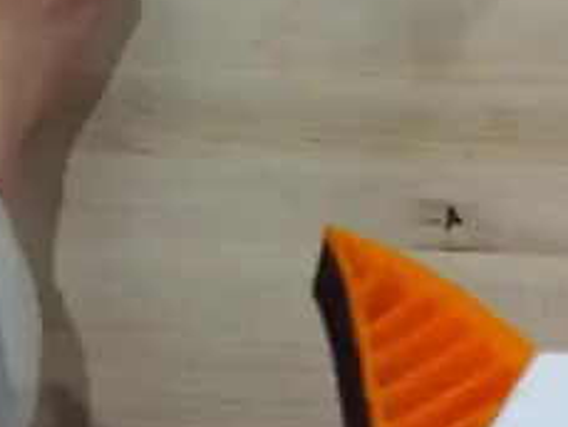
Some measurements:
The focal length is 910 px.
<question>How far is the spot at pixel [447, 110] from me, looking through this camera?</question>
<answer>Somewhere near 39 cm.</answer>
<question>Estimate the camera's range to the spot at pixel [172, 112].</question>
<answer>36 cm.</answer>
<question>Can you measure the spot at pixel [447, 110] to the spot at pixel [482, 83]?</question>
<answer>~2 cm</answer>
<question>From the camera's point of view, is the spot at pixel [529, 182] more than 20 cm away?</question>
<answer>yes</answer>
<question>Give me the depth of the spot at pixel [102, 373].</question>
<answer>Close to 31 cm.</answer>
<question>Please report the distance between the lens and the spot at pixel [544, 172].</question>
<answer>Roughly 38 cm from the viewpoint.</answer>
